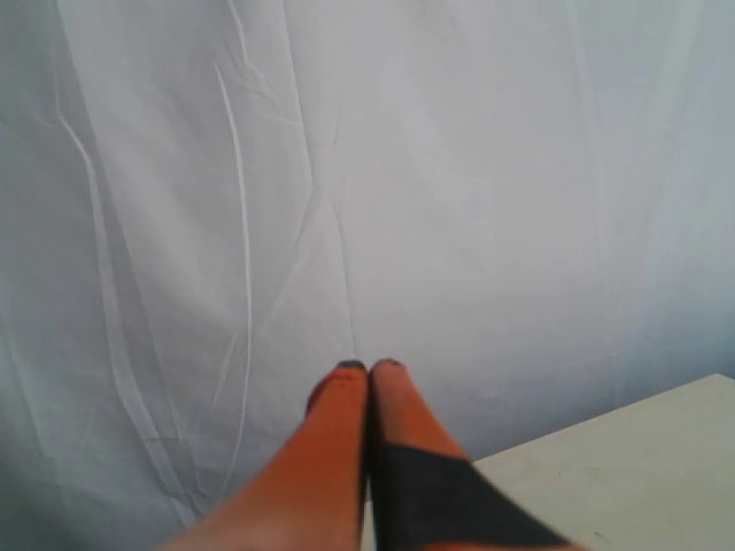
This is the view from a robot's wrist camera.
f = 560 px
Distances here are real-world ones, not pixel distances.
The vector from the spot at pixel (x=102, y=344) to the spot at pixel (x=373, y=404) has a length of 65.6 centimeters.
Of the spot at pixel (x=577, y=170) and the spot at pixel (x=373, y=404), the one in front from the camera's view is the spot at pixel (x=373, y=404).
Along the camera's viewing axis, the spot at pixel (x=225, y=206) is 68.3 centimeters out.
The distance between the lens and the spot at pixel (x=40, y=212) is 61.8 centimeters.
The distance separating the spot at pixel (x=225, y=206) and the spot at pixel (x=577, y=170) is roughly 50.3 centimeters.
